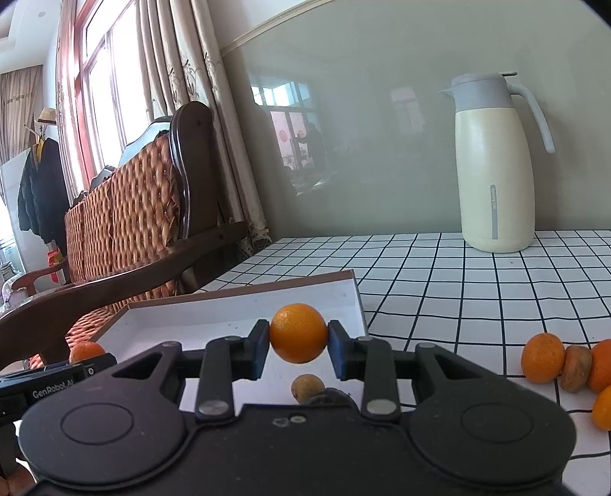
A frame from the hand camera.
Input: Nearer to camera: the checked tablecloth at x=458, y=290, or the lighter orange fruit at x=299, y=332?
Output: lighter orange fruit
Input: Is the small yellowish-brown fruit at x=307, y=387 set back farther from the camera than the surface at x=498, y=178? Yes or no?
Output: No
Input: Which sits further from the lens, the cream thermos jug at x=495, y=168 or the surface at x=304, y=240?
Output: surface at x=304, y=240
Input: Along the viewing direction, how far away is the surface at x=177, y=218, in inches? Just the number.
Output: 24.7
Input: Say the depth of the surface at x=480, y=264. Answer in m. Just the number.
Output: 0.346
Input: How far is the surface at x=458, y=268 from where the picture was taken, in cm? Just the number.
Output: 35.3
